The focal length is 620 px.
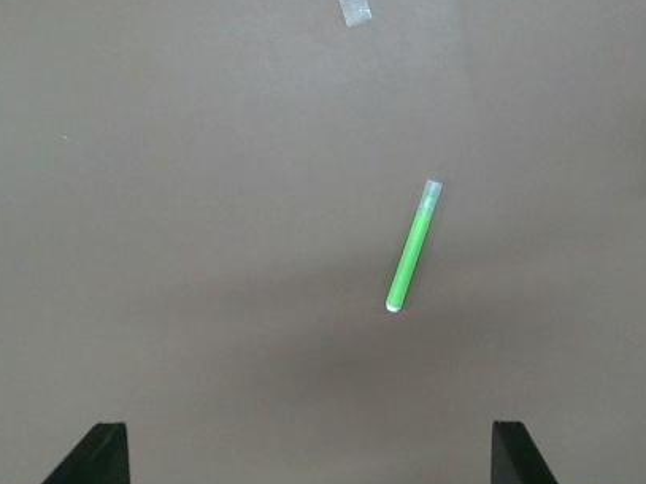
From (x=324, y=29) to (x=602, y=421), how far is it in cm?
46.8

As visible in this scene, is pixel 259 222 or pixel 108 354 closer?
pixel 259 222

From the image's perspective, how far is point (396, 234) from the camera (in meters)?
0.588

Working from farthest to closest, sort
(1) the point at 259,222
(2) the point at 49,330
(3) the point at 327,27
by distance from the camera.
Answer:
1. (2) the point at 49,330
2. (1) the point at 259,222
3. (3) the point at 327,27

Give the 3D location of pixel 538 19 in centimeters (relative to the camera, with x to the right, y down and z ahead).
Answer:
(19.7, -20.2, 53.9)

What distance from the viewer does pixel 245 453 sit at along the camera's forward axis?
645 millimetres

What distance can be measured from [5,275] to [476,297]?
1.531ft

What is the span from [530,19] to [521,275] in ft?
0.784

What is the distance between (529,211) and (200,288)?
12.83 inches

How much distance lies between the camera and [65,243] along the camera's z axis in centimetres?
61.6

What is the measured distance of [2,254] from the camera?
2.046 feet

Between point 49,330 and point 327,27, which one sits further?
point 49,330

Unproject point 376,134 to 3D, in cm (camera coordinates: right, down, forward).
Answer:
(5.1, -10.2, 57.1)

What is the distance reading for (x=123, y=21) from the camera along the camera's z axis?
569mm

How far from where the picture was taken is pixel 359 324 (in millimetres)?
608

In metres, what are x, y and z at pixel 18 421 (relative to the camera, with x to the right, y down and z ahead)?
(-0.314, 0.184, 0.658)

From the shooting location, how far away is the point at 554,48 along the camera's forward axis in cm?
54.3

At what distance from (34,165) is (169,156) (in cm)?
13.4

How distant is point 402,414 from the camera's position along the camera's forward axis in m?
0.623

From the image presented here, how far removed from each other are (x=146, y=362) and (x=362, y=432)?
22.8 centimetres

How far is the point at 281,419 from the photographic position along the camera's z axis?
634 millimetres

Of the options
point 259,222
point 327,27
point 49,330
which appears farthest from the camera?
point 49,330

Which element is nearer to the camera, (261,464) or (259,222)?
(259,222)
